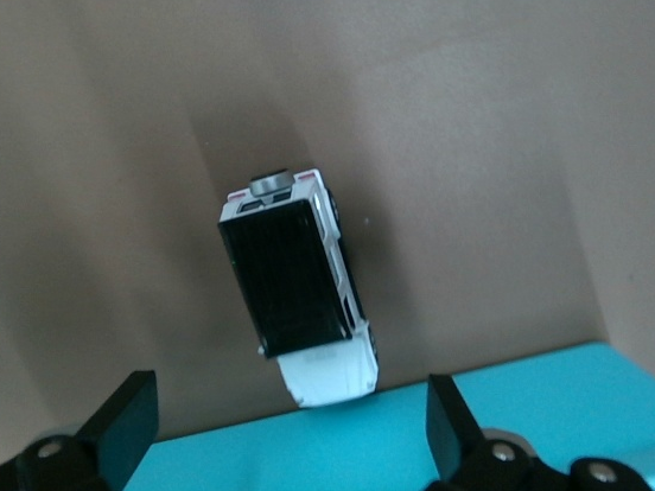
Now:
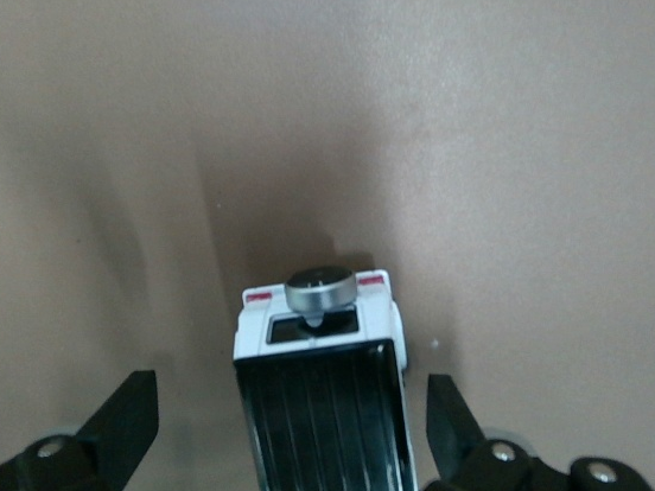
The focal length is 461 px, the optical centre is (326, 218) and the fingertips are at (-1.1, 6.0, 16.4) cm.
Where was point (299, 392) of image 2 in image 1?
[258, 238]
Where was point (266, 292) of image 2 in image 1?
[241, 193]
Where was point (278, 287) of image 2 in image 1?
[251, 189]
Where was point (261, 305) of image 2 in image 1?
[237, 199]
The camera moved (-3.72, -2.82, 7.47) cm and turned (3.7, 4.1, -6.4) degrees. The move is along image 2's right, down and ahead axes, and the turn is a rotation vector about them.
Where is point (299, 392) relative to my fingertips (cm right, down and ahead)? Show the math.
Match in image 1: (258, 238)
Lens distortion: small
Corrected for the turn = (258, 238) rotated by (-3.7, -4.1, 6.4) degrees = (220, 259)
Shift in y = 259 − 392 = -133 px
Pixels from centre = 259 − 218 = 41 px
Depth = (focal length × move down − pixels from centre × move ahead) ÷ shift = (461 × (-2.82) − 41 × 7.47) ÷ (-133) = (-1300.02 − 306.27) ÷ (-133) = -1606.29 ÷ (-133) = 12.1 cm
Right of the camera = (x − centre x) × depth ÷ focal length = (299 − 326) × 12.1 ÷ 461 = -0.7 cm
Down from the camera = (y − centre y) × depth ÷ focal length = (392 − 218) × 12.1 ÷ 461 = 4.6 cm
From the fingertips = (right, down, depth) − fingertips = (-0.7, 4.6, 12.1) − (-1.1, 6.0, 16.4) = (0.4, -1.4, -4.3) cm
Would closing now pinch that exact spot? no
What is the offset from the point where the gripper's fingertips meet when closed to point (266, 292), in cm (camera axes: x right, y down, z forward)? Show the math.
Match in image 1: (241, 193)
Lens distortion: small
Corrected for the turn = (241, 193) rotated by (-3.7, -4.1, 6.4) degrees = (208, 211)
Shift in y = 211 − 292 = -81 px
Pixels from centre = 211 − 218 = -7 px
Depth = (focal length × move down − pixels from centre × move ahead) ÷ shift = (461 × (-2.82) − (-7) × 7.47) ÷ (-81) = (-1300.02 − (-52.29)) ÷ (-81) = -1247.73 ÷ (-81) = 15.4 cm
Right of the camera = (x − centre x) × depth ÷ focal length = (266 − 326) × 15.4 ÷ 461 = -2.0 cm
Down from the camera = (y − centre y) × depth ÷ focal length = (292 − 218) × 15.4 ÷ 461 = 2.5 cm
From the fingertips = (right, down, depth) − fingertips = (-2.0, 2.5, 15.4) − (-1.1, 6.0, 16.4) = (-0.9, -3.5, -1.0) cm
Would closing now pinch that exact spot? no
